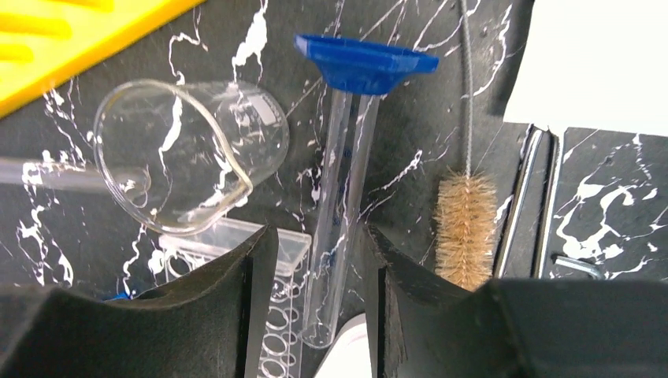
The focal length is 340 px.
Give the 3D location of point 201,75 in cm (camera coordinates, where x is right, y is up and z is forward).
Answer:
(-7.2, 6.3, 18.2)

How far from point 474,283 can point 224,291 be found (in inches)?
5.41

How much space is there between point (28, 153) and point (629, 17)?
0.337 m

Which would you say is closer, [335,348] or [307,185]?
[307,185]

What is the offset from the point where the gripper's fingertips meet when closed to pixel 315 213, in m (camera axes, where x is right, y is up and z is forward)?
(-0.003, 0.006, 0.044)

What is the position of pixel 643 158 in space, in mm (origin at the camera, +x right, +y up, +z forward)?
(133, 15, 146)

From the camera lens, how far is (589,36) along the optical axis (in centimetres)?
12.8

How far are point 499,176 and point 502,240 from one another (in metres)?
0.034

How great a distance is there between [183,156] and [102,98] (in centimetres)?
9.2

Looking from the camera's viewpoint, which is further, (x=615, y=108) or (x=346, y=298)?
(x=346, y=298)

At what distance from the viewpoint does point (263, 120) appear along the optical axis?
0.149 m

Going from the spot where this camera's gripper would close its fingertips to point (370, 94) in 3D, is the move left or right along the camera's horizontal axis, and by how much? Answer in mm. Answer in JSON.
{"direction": "right", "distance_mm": 21}

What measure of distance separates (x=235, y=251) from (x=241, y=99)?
6.7 cm

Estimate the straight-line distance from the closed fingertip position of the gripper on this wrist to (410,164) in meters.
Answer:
0.060

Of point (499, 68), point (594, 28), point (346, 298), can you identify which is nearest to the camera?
point (594, 28)

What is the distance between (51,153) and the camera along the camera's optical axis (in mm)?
226

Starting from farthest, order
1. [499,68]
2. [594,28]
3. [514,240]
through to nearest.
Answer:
[514,240] > [499,68] > [594,28]

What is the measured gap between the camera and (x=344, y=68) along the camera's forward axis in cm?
11.9

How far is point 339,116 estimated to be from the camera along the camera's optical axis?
0.172 m

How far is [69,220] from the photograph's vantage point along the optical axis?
0.796ft

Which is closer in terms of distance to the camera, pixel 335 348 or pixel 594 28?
pixel 594 28

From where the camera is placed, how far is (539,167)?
15.7cm

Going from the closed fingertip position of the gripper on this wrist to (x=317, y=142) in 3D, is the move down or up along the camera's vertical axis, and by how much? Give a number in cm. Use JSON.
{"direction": "up", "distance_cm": 4.4}

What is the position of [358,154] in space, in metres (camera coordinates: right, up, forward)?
(0.012, 0.019, 0.176)

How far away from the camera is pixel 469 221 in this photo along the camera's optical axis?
0.156m

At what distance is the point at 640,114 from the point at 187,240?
0.798ft

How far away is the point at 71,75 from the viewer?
0.654 feet
